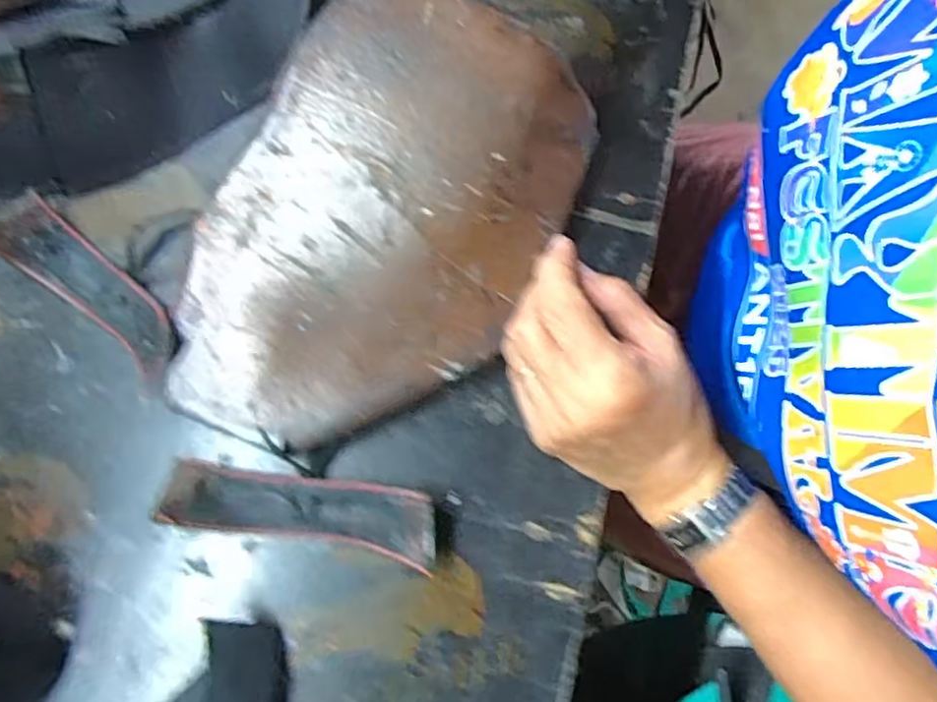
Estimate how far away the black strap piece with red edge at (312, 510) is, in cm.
30.9
